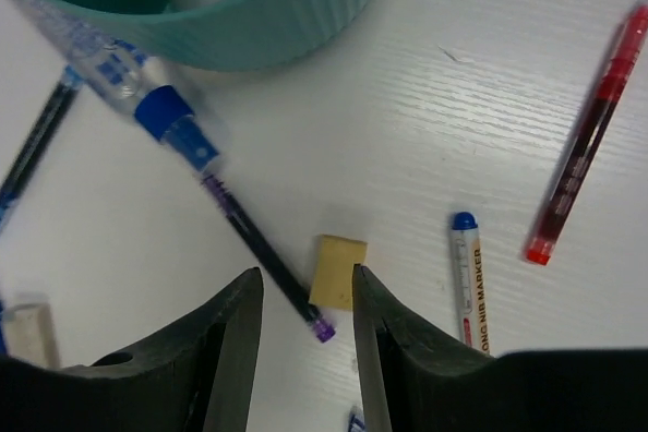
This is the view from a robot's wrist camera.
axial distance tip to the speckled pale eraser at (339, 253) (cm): 3.5
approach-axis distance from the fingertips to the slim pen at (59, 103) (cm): 10.0
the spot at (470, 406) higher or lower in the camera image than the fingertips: lower
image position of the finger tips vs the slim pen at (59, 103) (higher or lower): lower
